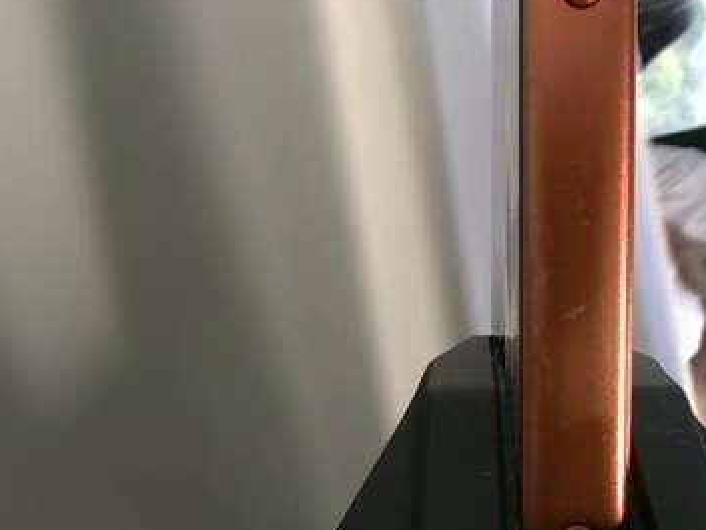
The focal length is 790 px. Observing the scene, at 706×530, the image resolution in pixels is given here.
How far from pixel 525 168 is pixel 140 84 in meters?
0.07

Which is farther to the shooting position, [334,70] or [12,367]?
[334,70]

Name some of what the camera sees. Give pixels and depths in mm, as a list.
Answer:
- phone (579, 110): 61 mm

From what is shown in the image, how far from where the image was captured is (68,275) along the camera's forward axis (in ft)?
0.32

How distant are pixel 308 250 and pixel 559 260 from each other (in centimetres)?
8.6

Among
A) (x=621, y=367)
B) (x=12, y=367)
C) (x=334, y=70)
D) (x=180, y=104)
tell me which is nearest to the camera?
(x=621, y=367)

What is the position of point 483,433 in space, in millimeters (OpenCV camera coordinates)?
(12, 15, 70)

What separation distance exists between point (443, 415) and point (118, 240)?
5.2 cm

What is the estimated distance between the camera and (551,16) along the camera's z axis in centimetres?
6.2

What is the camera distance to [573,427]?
6.1cm

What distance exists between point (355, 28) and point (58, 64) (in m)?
0.09

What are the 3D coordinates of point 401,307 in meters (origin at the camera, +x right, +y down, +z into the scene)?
(0.011, 0.009, 0.173)

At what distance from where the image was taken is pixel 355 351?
0.498 feet

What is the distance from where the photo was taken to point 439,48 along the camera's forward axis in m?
0.22

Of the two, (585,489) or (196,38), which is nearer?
(585,489)

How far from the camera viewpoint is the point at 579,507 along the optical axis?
0.200ft

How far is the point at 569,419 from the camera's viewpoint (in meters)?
0.06

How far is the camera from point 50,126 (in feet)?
0.32
